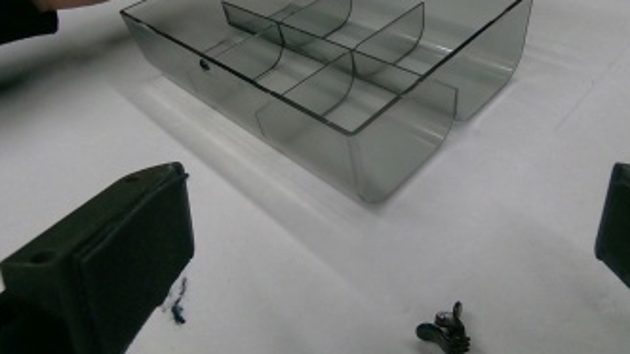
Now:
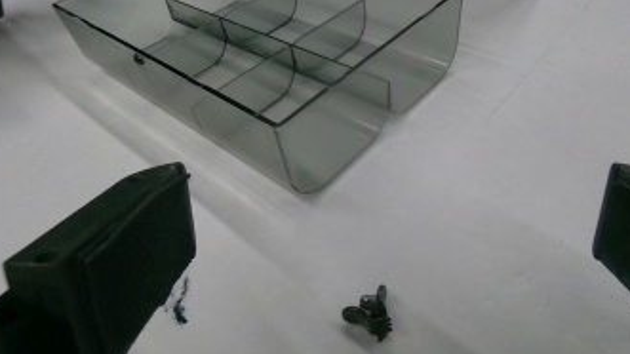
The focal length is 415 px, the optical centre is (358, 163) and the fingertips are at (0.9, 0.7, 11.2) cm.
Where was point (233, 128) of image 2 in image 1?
[294, 133]
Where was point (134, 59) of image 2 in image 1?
[199, 65]
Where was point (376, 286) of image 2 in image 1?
[451, 303]
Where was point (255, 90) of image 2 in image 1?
[316, 95]
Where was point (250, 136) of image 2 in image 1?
[318, 143]
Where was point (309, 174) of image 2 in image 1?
[374, 183]
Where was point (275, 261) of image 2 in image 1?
[341, 272]
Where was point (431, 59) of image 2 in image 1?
[497, 65]
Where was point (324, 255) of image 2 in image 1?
[392, 268]
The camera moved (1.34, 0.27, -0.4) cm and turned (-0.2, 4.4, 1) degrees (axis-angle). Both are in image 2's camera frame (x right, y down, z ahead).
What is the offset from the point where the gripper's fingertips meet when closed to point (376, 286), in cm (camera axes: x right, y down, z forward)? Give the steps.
Match in image 1: (451, 303)
Lens distortion: small
Without the rotation = (451, 303) rotated by (0.2, -4.4, -1) degrees = (420, 298)
Parallax in x = 420 - 376 = 44 px
Pixels from centre = 420 - 358 = 62 px
Depth = (focal length * move right - pixels from centre * move ahead) / parallax = (415 * 1.34 - 62 * (-0.4)) / 44 = (556.1 - (-24.8)) / 44 = 580.9 / 44 = 13.2 cm
Right of the camera = (x - centre x) * depth / focal length = (376 - 358) * 13.2 / 415 = 0.6 cm
Down from the camera = (y - centre y) * depth / focal length = (286 - 163) * 13.2 / 415 = 3.9 cm
From the fingertips = (right, down, depth) - fingertips = (0.6, 3.9, 13.2) - (0.9, 0.7, 11.2) = (-0.3, 3.2, 2.0) cm
Is that point where the fingertips would close? no
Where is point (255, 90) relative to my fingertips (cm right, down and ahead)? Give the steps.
Match in image 1: (316, 95)
Lens distortion: small
Without the rotation = (316, 95) rotated by (0.2, -4.4, -1) degrees = (282, 94)
Parallax in x = 282 - 255 = 27 px
Pixels from centre = 282 - 358 = -76 px
Depth = (focal length * move right - pixels from centre * move ahead) / parallax = (415 * 1.34 - (-76) * (-0.4)) / 27 = (556.1 - 30.4) / 27 = 525.7 / 27 = 19.5 cm
Right of the camera = (x - centre x) * depth / focal length = (255 - 358) * 19.5 / 415 = -4.8 cm
Down from the camera = (y - centre y) * depth / focal length = (90 - 163) * 19.5 / 415 = -3.4 cm
From the fingertips = (right, down, depth) - fingertips = (-4.8, -3.4, 19.5) - (0.9, 0.7, 11.2) = (-5.7, -4.1, 8.3) cm
Is that point where the fingertips would close? no
